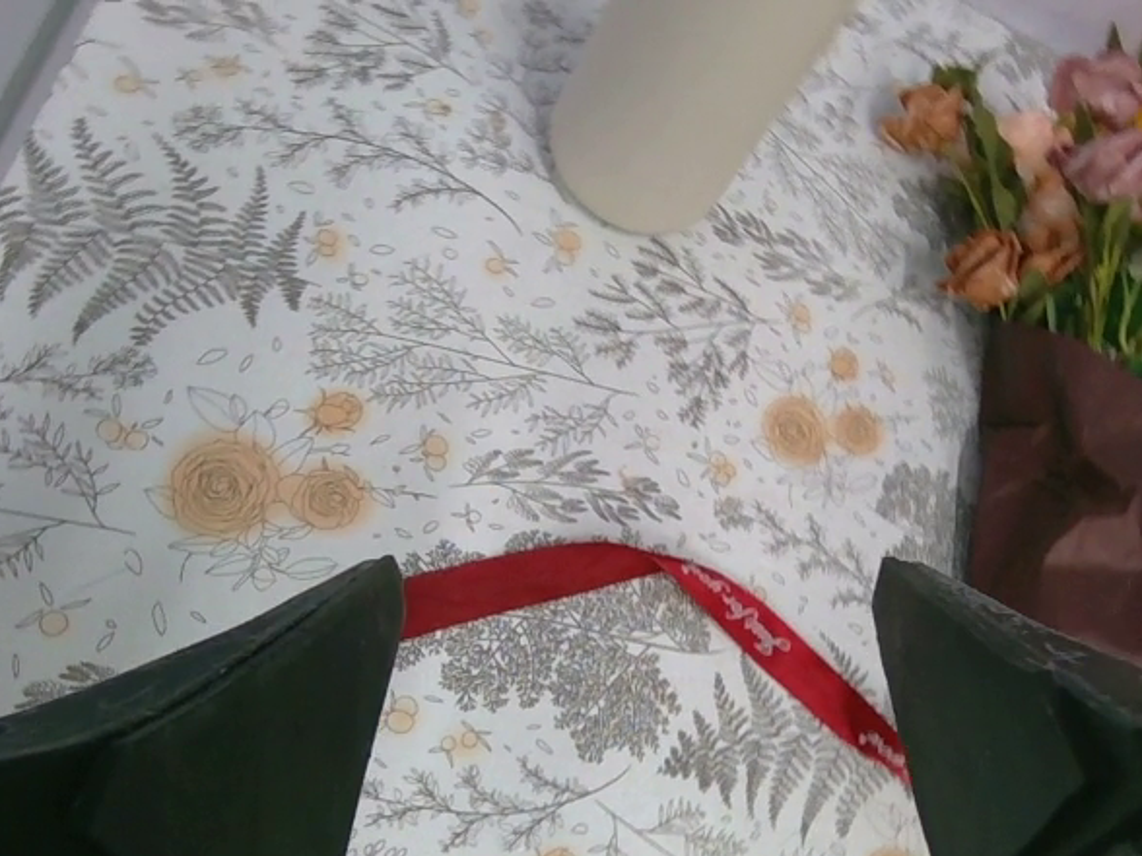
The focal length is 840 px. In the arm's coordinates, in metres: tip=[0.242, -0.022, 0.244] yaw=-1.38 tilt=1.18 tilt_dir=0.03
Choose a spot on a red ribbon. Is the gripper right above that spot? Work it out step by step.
Red ribbon: pixel (463, 592)
Where the gripper would land: (445, 655)
Error right in the image ≈ 0.005 m
Error up in the image ≈ 0.027 m
Image right, in the arm's axes = (cos(yaw), sin(yaw)) = (cos(-1.38), sin(-1.38)) = (0.190, -0.982)
Image up, in the arm's axes = (-sin(yaw), cos(yaw)) = (0.982, 0.190)
Move = error right × image right + error up × image up = 0.005 × (0.190, -0.982) + 0.027 × (0.982, 0.190) = (0.027, 0.000) m
Target = tip + move = (0.242, -0.022) + (0.027, 0.000) = (0.269, -0.022) m
Distance to move = √(0.027² + 0.000²) = 0.027 m
Lined up (within 0.02 m)? 0.027 ≥ 0.02, so no
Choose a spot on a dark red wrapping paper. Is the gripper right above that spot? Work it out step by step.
Dark red wrapping paper: pixel (1113, 548)
Where the gripper would land: (445, 655)
Error right in the image ≈ 0.325 m
Error up in the image ≈ 0.059 m
Image right, in the arm's axes = (cos(yaw), sin(yaw)) = (cos(-1.38), sin(-1.38)) = (0.190, -0.982)
Image up, in the arm's axes = (-sin(yaw), cos(yaw)) = (0.982, 0.190)
Move = error right × image right + error up × image up = 0.325 × (0.190, -0.982) + 0.059 × (0.982, 0.190) = (0.120, -0.308) m
Target = tip + move = (0.242, -0.022) + (0.120, -0.308) = (0.362, -0.330) m
Distance to move = √(0.120² + (-0.308)²) = 0.331 m
Lined up (within 0.02 m)? 0.331 ≥ 0.02, so no
